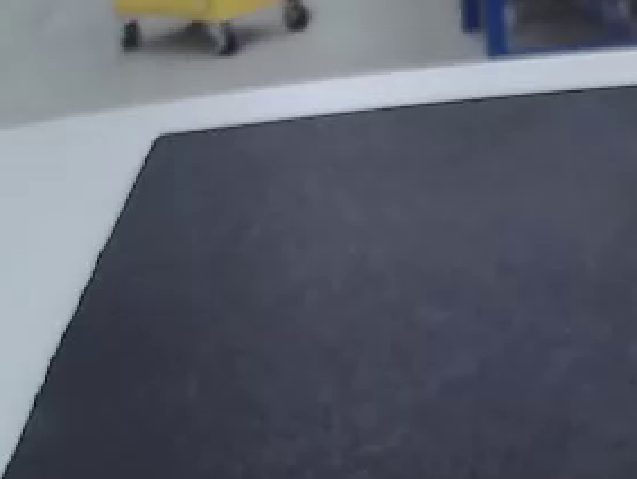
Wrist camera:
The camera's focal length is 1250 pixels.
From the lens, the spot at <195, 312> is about 26.3 inches away.
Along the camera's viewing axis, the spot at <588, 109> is 36.1 inches out.
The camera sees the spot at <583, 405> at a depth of 20.7 inches.
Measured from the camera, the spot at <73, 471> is 21.0 inches away.
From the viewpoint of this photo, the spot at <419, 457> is 19.9 inches away.
